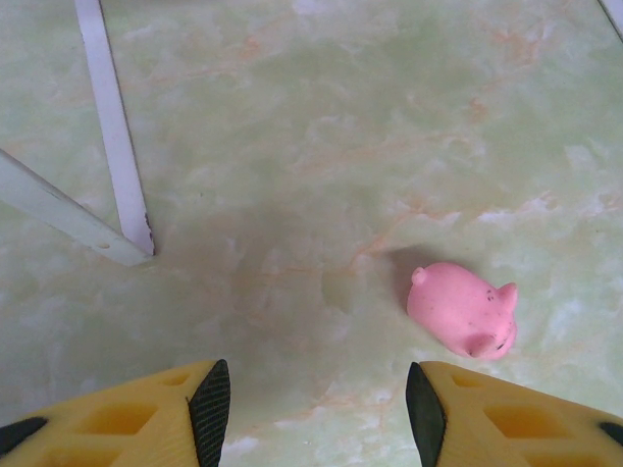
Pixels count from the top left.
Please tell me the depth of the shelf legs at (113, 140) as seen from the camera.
18.9 centimeters

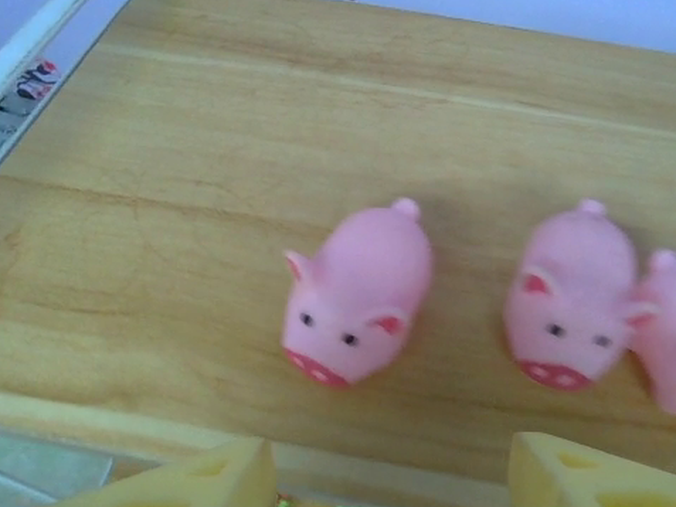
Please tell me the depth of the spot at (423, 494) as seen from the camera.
12.9 centimeters

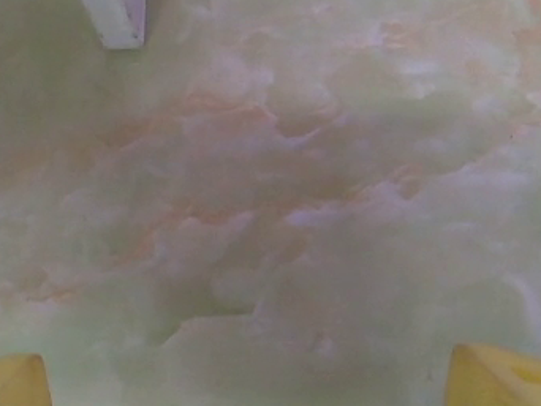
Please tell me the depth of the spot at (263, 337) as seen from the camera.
17.4 centimeters

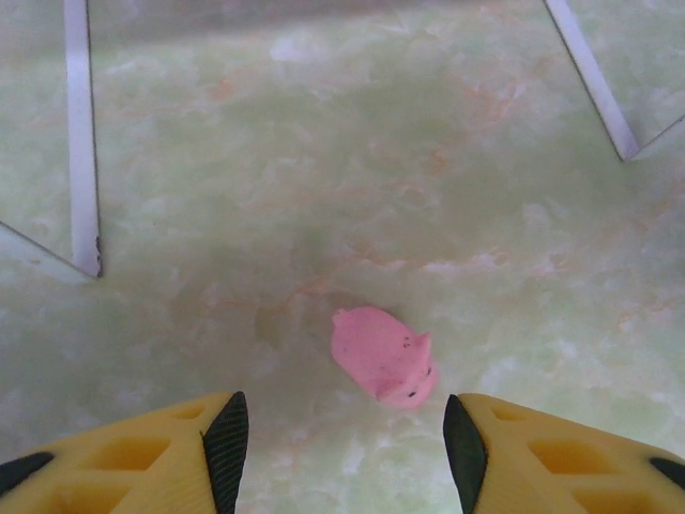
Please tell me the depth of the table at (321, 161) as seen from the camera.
21.7 centimeters

